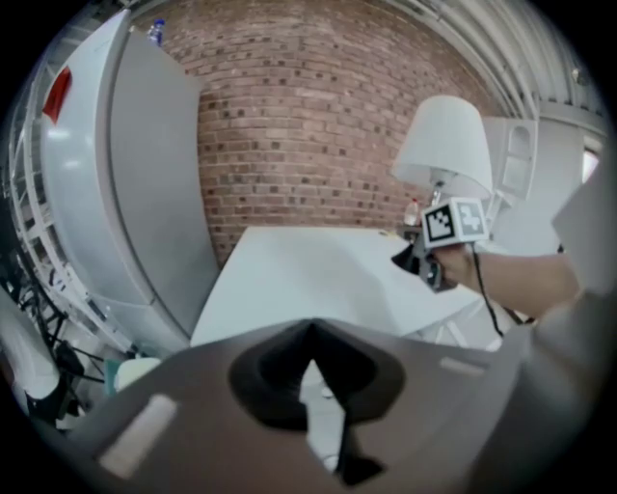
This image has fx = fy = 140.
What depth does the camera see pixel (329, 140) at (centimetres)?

67.5

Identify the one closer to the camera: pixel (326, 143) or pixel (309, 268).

pixel (309, 268)

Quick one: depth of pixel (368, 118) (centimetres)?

62.7

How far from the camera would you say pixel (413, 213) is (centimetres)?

68.2

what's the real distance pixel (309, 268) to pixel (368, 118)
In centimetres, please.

88.3

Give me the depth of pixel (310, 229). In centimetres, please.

72.6

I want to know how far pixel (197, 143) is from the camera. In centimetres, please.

55.9

